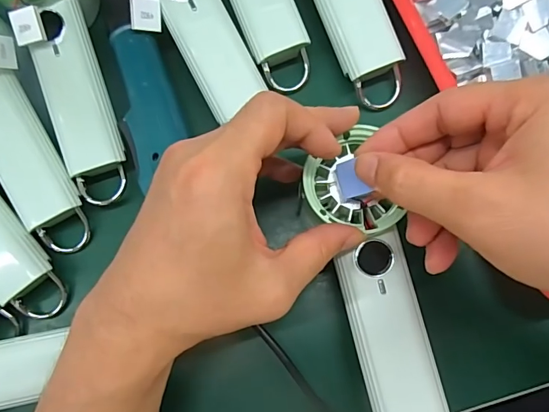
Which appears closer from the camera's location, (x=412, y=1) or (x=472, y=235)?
(x=472, y=235)

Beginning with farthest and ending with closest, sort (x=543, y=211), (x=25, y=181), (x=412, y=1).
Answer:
(x=412, y=1) > (x=25, y=181) > (x=543, y=211)

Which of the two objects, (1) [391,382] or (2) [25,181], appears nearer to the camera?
(1) [391,382]

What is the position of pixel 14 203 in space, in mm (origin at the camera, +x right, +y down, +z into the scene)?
(-175, -1, 277)

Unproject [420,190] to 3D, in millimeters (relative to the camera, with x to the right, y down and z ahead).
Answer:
(62, -6, 186)

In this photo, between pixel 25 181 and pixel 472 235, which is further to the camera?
pixel 25 181

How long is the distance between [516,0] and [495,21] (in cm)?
2.2

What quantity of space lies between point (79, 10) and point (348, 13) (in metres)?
0.185

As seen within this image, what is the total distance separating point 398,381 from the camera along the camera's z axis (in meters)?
0.231

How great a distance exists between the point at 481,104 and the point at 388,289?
0.108 metres

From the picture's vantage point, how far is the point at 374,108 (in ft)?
1.022

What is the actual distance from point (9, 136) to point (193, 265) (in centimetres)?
18.7

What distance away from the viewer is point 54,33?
0.283 m

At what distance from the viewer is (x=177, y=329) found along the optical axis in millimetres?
185

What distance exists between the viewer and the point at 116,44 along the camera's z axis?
292 mm

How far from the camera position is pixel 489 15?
0.992 feet

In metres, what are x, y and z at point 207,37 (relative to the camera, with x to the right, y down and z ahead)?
(-0.045, -0.111, 0.288)

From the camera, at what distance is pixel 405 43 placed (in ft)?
0.978

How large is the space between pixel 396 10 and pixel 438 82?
2.33 inches

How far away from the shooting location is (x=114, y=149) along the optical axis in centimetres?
28.1

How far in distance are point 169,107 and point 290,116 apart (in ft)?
0.390

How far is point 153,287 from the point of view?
180 mm

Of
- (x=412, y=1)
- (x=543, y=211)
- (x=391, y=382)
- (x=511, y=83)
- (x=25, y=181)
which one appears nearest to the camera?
(x=543, y=211)
